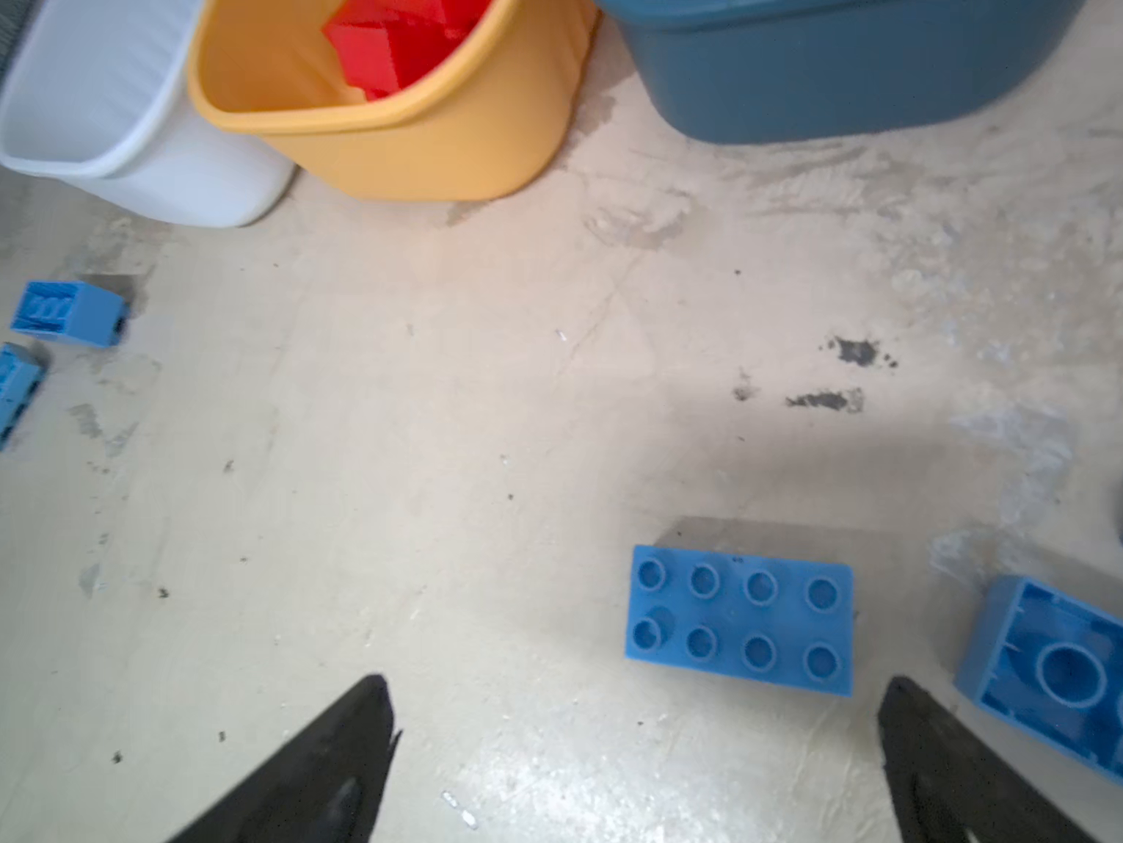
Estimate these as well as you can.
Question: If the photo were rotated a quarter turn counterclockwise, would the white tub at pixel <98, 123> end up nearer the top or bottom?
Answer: bottom

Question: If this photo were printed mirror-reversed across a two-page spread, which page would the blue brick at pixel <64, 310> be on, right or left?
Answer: right

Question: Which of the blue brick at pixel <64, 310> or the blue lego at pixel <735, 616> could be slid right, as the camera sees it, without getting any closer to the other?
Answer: the blue lego

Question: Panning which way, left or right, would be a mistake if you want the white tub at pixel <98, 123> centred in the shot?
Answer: right

